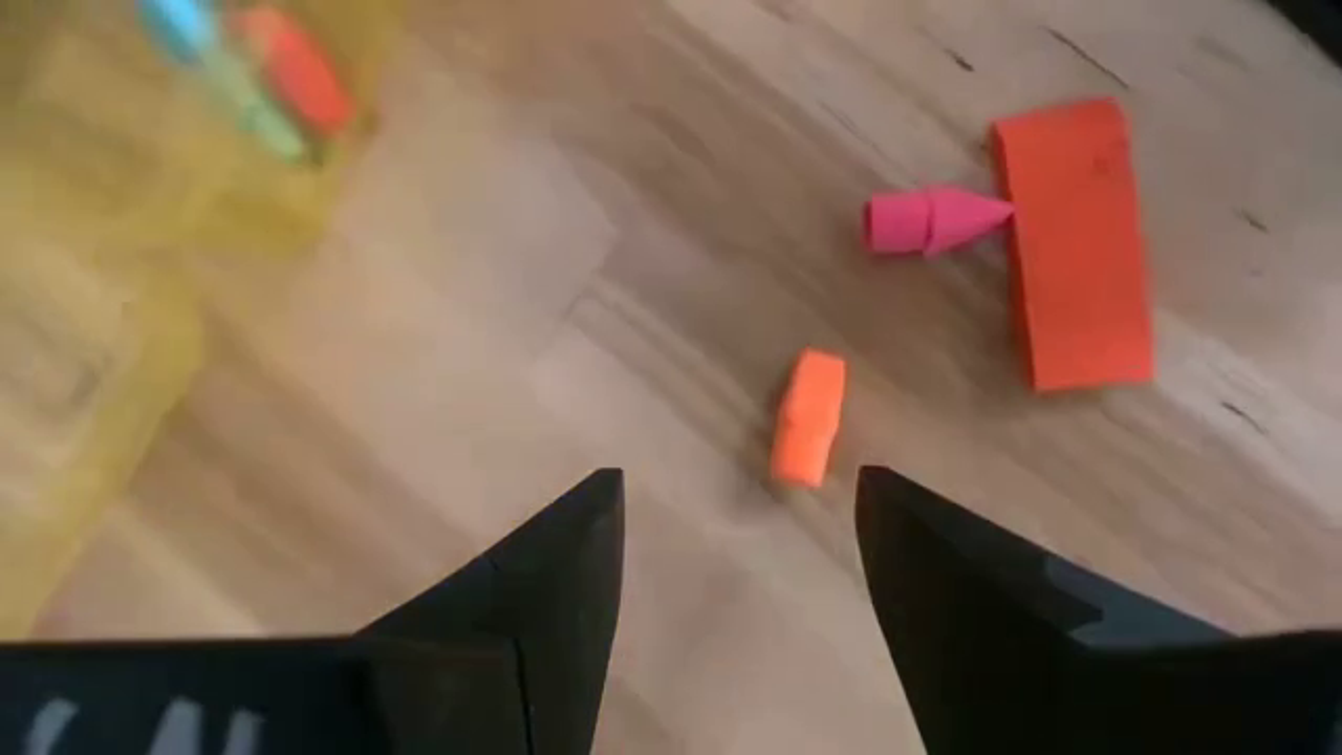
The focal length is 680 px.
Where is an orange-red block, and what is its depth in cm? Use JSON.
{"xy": [1074, 240], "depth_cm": 12.1}
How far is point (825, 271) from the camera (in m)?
0.135
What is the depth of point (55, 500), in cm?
17.3
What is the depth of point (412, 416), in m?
0.154
